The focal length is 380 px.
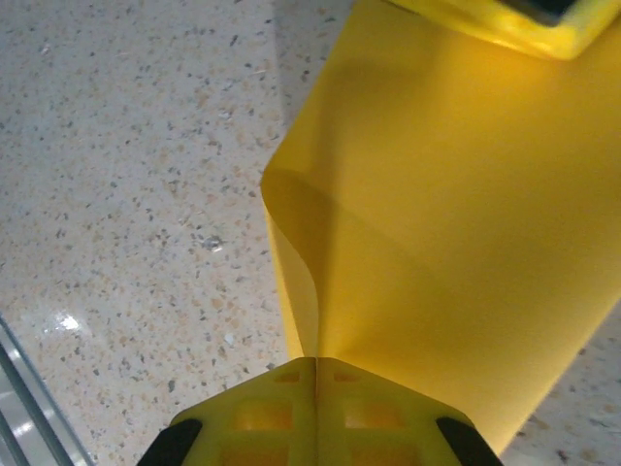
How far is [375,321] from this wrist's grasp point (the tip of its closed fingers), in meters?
0.022

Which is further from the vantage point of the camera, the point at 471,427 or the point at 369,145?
the point at 369,145

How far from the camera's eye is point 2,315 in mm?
212

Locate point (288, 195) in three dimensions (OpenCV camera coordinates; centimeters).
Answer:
(-0.7, -1.3, 11.9)

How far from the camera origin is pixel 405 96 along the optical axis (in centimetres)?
10.0

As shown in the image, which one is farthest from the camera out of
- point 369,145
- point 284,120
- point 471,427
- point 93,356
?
point 93,356

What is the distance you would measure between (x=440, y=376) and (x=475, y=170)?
0.171ft

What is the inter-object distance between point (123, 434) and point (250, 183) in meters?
0.122

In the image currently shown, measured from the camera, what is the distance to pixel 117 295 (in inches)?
6.48

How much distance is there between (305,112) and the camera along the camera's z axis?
11.9 cm

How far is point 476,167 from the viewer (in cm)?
9.2

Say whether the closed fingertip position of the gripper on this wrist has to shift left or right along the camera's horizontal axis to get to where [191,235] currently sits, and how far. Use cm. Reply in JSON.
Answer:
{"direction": "left", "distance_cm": 4.7}

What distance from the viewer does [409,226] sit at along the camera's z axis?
99mm

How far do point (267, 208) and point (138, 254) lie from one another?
69 millimetres

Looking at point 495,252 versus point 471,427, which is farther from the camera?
point 495,252

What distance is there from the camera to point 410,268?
99 mm

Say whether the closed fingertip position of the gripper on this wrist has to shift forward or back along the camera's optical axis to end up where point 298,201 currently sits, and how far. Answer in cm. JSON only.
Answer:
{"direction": "forward", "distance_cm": 2.4}

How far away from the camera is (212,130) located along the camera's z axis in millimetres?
141

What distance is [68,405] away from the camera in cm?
18.0

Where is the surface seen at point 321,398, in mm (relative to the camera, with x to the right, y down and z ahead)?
(2, 30, 70)

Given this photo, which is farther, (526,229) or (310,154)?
(310,154)

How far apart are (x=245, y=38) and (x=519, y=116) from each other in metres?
0.096

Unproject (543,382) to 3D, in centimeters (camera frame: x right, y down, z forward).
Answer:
(5.4, 3.4, 8.8)

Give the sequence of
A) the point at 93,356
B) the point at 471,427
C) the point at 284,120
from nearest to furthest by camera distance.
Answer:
the point at 471,427 → the point at 284,120 → the point at 93,356

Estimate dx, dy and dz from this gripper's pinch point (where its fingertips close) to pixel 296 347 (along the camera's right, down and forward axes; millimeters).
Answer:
(-6, 0, 28)

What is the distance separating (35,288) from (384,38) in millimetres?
206
